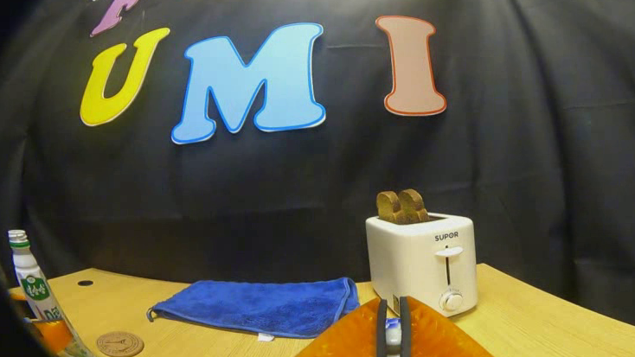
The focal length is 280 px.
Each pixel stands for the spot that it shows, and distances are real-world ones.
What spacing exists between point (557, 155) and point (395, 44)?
491mm

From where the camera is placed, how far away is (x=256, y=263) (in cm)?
55.6

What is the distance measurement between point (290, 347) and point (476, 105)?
0.662 m

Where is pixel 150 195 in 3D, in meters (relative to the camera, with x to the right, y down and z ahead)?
(-0.397, 0.042, 0.567)

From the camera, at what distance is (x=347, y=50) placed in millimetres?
583

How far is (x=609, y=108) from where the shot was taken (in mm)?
309

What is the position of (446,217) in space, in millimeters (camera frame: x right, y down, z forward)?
(182, 64, 359)

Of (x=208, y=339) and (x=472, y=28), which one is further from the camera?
(x=472, y=28)

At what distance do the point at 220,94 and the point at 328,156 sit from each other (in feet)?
0.960

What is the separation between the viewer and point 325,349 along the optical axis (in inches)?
3.48

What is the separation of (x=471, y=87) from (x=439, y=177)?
0.274 m

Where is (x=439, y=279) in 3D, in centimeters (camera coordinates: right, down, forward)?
(14.0, 14.0, 28.8)

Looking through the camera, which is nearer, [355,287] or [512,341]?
[512,341]

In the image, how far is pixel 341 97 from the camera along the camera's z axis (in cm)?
57.1

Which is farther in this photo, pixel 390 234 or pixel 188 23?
pixel 188 23

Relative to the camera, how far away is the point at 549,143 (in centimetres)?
45.5

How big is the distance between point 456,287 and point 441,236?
0.262 feet

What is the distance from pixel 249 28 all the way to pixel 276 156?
38.2 cm

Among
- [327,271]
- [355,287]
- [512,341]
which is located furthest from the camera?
[327,271]

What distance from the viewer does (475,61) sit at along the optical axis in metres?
0.569

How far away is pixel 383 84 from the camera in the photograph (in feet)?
1.887

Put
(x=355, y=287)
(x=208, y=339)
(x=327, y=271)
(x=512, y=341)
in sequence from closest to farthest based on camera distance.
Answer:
(x=512, y=341), (x=208, y=339), (x=355, y=287), (x=327, y=271)

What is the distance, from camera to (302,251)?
553mm
